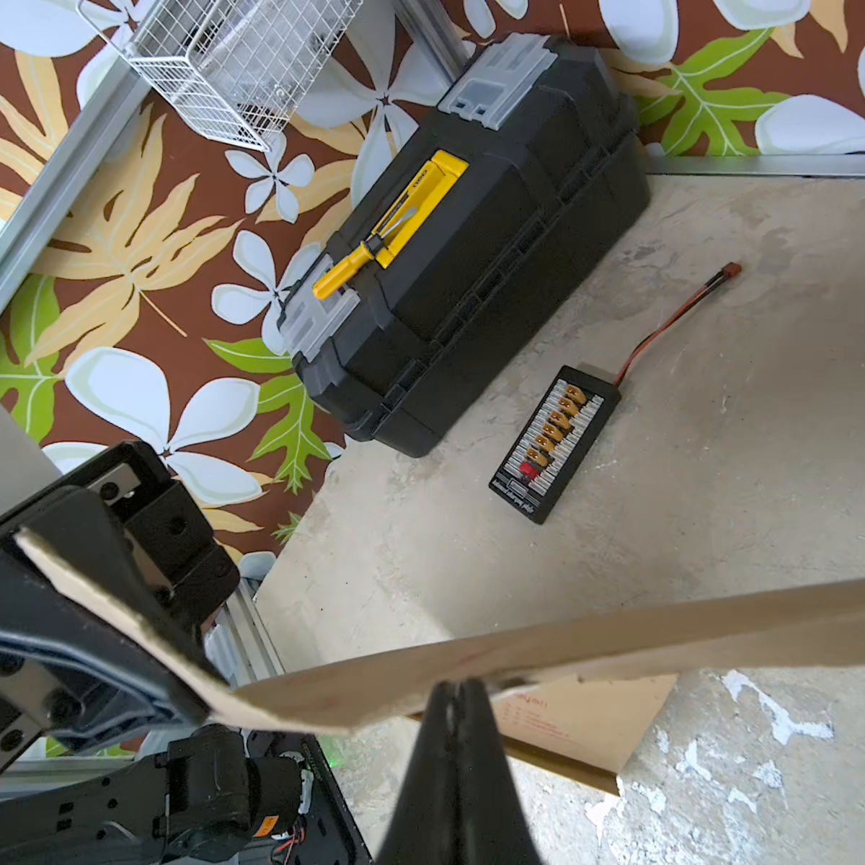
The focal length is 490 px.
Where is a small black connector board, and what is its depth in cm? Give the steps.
Pixel: (578, 404)
Endpoints: (514, 506), (594, 377)
Span in pixels = √((594 − 514)² + (506 − 377)²) = 152 px
True span ≈ 14.1 cm
Depth = focal length × true span / span in pixels = 490 × 14.1 / 152 = 45.5 cm
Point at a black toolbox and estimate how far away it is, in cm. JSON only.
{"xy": [400, 349], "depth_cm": 48.4}
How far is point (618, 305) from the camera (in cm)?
51.2
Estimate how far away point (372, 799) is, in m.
0.46
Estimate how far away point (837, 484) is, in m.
0.34
